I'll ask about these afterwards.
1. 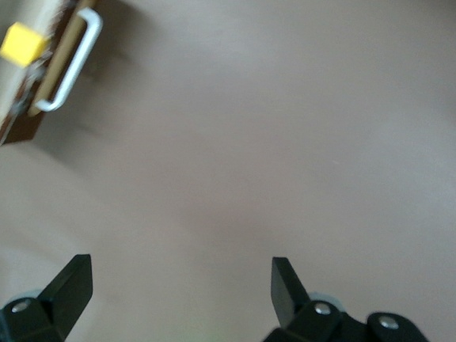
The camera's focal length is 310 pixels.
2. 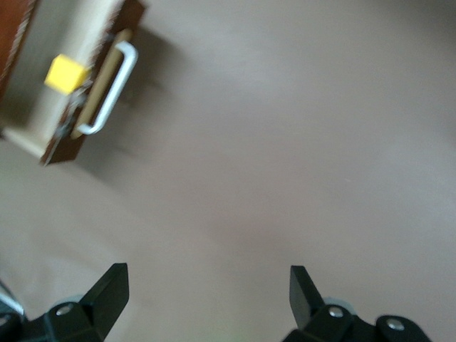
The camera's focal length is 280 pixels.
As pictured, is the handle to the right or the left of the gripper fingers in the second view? Left
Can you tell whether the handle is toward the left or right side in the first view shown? Left
